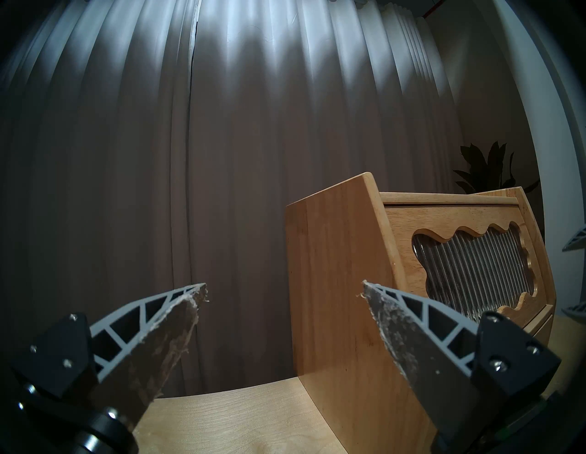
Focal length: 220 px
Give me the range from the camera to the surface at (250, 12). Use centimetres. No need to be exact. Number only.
112

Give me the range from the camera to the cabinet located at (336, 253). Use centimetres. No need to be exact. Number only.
29

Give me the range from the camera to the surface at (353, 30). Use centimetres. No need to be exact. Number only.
132

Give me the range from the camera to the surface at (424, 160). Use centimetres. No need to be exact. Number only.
134

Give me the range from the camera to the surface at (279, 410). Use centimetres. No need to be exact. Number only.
36

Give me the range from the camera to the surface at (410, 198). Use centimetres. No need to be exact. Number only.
26

